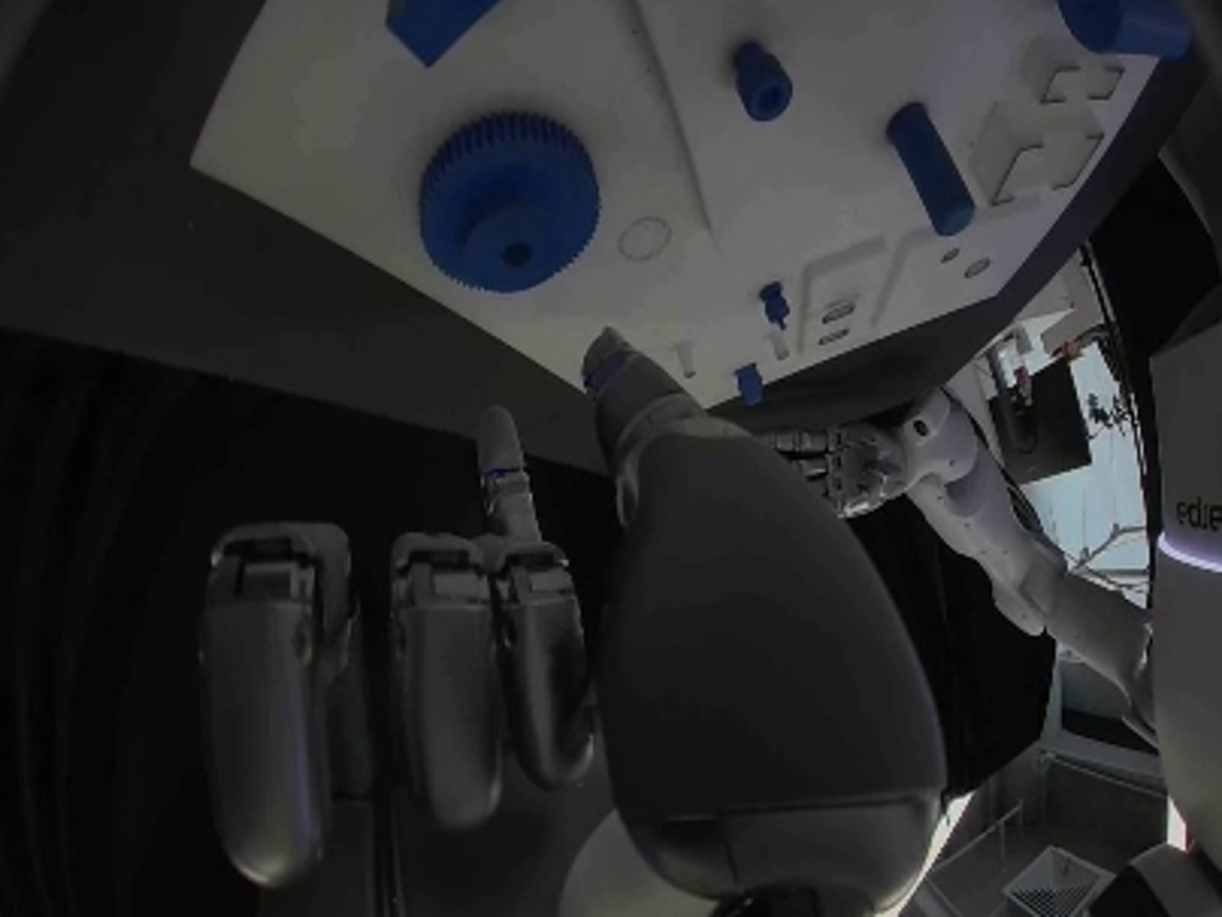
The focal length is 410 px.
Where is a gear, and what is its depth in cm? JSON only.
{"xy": [512, 204], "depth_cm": 10.4}
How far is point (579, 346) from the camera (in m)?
0.230
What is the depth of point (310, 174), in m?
0.091
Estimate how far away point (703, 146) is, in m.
0.108
